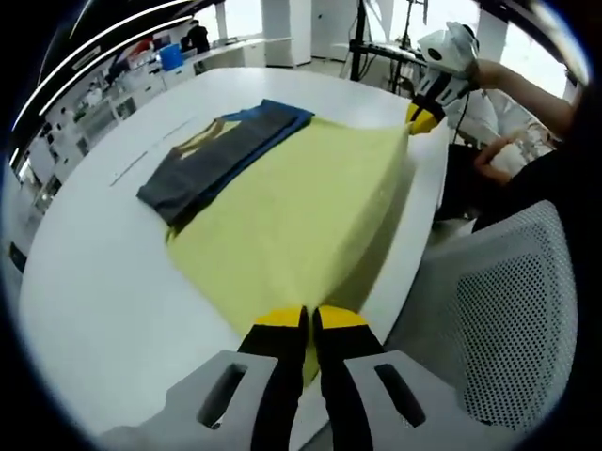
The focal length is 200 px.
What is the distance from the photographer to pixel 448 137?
0.383 m

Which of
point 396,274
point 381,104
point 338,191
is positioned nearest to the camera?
point 396,274

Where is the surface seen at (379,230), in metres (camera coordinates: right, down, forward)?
(0.084, 0.013, 0.231)

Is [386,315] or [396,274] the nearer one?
[386,315]

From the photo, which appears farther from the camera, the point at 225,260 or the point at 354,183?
the point at 354,183

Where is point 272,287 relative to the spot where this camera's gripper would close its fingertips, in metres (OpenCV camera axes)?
(-0.034, 0.015, 0.059)

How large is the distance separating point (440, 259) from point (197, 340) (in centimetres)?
28.2

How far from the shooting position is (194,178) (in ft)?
0.871

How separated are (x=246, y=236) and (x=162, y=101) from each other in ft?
2.789

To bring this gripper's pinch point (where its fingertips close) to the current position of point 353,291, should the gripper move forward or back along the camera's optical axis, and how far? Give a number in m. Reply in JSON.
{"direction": "forward", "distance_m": 0.067}

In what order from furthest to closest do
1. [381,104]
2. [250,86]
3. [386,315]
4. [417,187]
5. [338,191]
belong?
[250,86] > [381,104] > [417,187] > [338,191] > [386,315]

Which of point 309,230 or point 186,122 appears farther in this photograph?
point 186,122

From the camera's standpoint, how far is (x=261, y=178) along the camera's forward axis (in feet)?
0.892

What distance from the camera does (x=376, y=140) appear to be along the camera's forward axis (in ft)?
1.014

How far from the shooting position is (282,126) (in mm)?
346

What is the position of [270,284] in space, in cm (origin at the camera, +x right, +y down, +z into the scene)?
(-3.9, 6.3, 18.6)

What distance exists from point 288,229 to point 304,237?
2.1 cm

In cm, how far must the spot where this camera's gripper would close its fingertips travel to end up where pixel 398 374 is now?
8.4

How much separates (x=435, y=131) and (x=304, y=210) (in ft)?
1.358

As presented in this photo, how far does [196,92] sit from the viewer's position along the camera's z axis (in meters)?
0.550

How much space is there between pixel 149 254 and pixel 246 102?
428 millimetres

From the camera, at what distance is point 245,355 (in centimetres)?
6.1

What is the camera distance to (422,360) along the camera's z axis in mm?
139

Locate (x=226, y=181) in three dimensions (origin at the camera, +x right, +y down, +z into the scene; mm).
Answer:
(-121, -56, 267)

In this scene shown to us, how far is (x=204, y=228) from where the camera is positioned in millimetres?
224

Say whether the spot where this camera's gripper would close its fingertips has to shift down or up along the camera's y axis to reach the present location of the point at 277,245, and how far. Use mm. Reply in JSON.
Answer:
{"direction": "up", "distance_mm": 23}

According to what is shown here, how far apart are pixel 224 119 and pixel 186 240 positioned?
0.303 m
